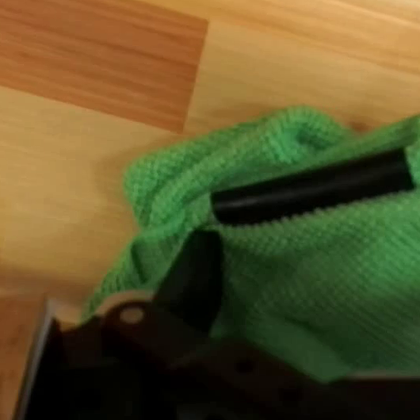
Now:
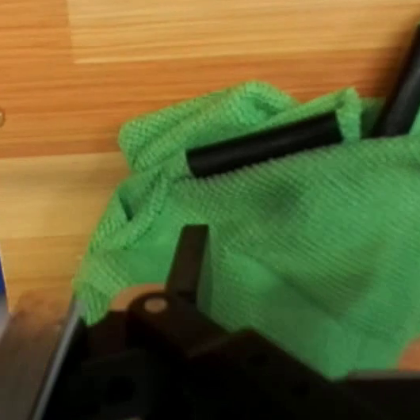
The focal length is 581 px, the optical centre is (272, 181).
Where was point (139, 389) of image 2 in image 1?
on the gripper
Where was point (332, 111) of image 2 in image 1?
moved
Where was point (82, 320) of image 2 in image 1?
on the gripper
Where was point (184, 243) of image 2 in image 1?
on the gripper
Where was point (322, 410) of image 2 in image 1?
on the gripper
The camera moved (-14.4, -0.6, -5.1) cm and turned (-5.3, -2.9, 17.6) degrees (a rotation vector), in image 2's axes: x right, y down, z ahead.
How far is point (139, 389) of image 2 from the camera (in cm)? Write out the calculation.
In image 1: it moves with the camera, so can't triangulate
Depth ≈ 11.5 cm
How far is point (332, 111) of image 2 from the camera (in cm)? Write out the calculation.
In image 1: it moved, so can't triangulate
Depth ≈ 19.5 cm
